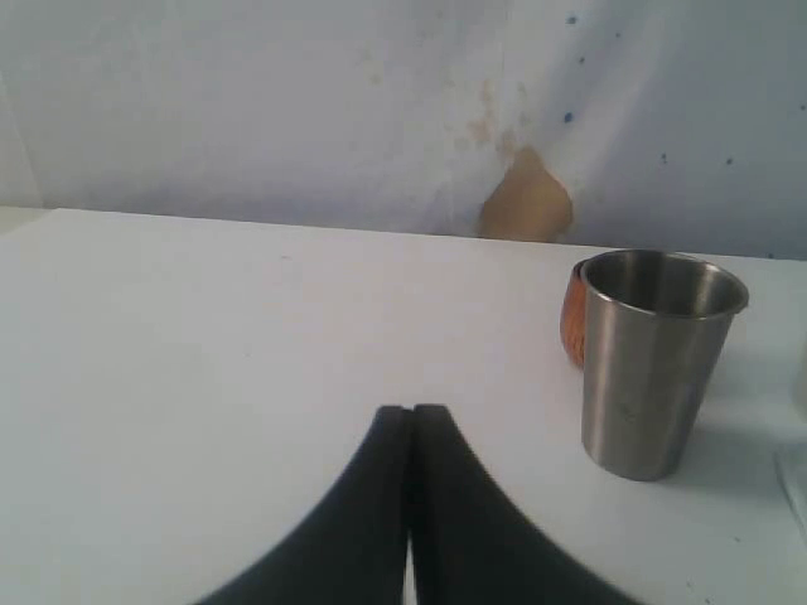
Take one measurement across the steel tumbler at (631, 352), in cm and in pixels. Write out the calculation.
Physical size ~ 13.3 cm
Opposite edges: (588, 454), (674, 254)
Size in pixels = sqrt((674 - 588)**2 + (454 - 254)**2) = 218 px
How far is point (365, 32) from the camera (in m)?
0.656
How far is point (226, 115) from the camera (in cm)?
72.0
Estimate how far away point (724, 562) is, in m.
0.321
